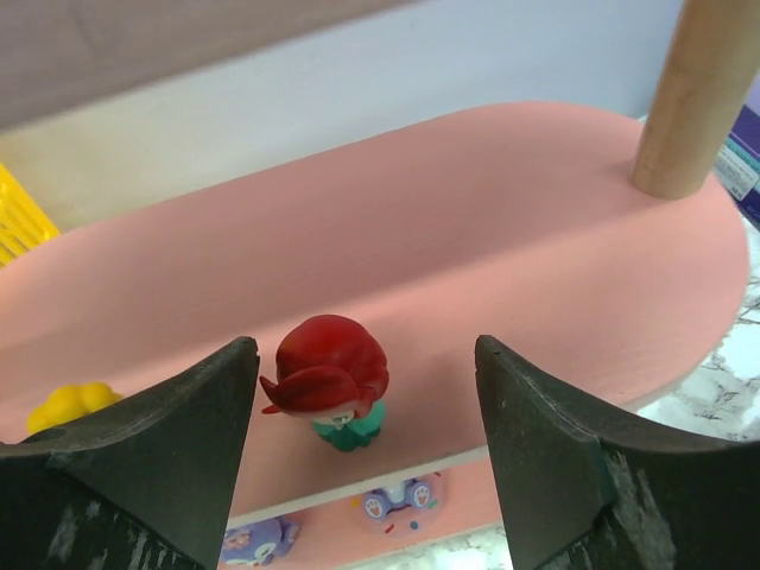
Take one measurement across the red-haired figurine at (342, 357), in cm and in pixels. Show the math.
Actual span ≈ 3.1 cm
Opposite edges: (312, 420), (359, 324)
Span in pixels = √((359 − 312)² + (420 − 324)²) = 107 px
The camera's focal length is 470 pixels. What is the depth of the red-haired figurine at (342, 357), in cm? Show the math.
Depth = focal length × actual span ÷ span in pixels = 470 × 3.1 ÷ 107 = 13.6 cm
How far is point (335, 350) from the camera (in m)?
0.135
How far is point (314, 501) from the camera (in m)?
0.165
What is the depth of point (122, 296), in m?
0.228
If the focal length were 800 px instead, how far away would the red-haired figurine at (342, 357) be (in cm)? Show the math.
Depth = focal length × actual span ÷ span in pixels = 800 × 3.1 ÷ 107 = 23.2 cm
